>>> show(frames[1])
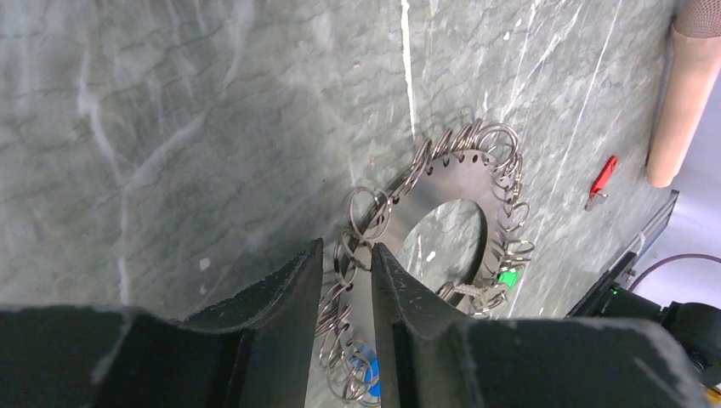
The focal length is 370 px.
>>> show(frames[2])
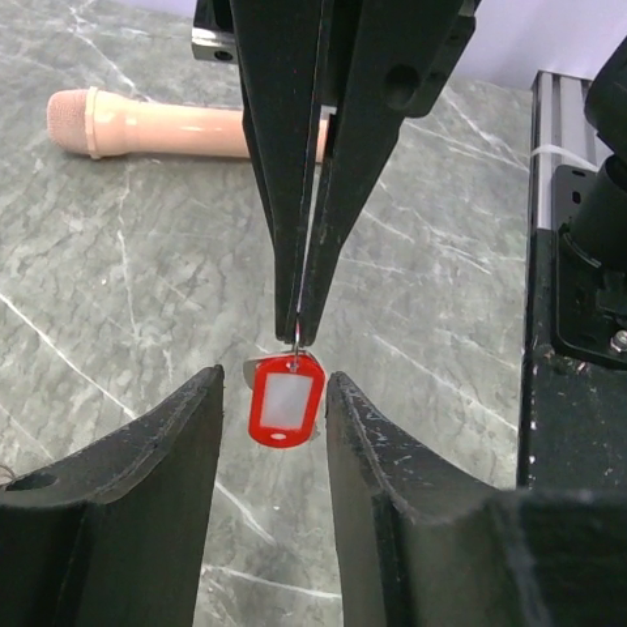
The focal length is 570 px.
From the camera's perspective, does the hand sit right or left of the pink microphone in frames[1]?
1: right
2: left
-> 2
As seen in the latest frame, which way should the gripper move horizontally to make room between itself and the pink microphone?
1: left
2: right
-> 2
